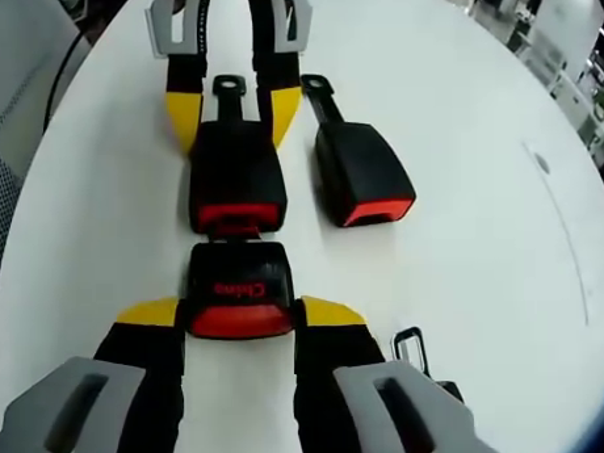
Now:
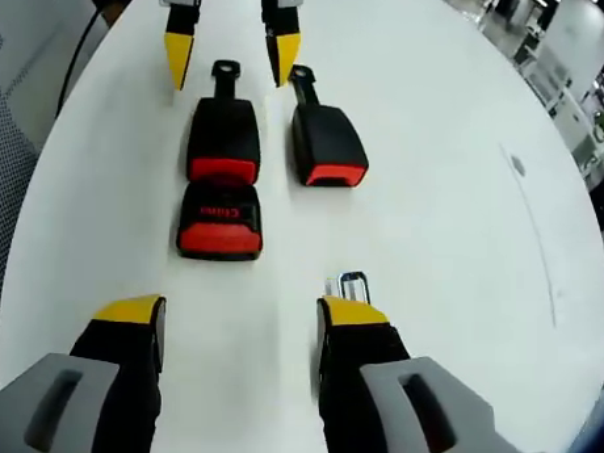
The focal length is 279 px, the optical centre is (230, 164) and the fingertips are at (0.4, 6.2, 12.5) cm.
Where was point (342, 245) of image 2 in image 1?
[390, 293]
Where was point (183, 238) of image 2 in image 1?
[196, 321]
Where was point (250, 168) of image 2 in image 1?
[272, 213]
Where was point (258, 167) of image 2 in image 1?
[282, 212]
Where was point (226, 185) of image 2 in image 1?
[242, 233]
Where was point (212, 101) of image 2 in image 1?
[215, 126]
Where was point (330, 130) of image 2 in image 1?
[366, 157]
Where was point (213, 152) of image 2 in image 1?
[224, 196]
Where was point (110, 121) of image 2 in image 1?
[102, 160]
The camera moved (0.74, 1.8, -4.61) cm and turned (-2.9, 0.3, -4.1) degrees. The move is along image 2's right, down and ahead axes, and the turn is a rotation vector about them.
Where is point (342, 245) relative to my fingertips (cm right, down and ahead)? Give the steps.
In image 1: (390, 293)
Lens distortion: too large to triangulate
Depth by eye ≈ 18.4 cm
Right of the camera ≈ 8.0 cm
Down from the camera ≈ 5.8 cm
From the fingertips = (right, down, depth) − fingertips = (8.0, 5.8, 18.4) − (0.4, 6.2, 12.5) = (7.6, -0.4, 5.9) cm
Between the fingers? no
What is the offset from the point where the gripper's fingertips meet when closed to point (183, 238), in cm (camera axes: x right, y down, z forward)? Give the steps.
In image 1: (196, 321)
Lens distortion: too large to triangulate
Depth by eye ≈ 15.3 cm
Right of the camera ≈ -2.7 cm
Down from the camera ≈ 4.2 cm
From the fingertips = (right, down, depth) − fingertips = (-2.7, 4.2, 15.3) − (0.4, 6.2, 12.5) = (-3.1, -2.0, 2.8) cm
Between the fingers? no
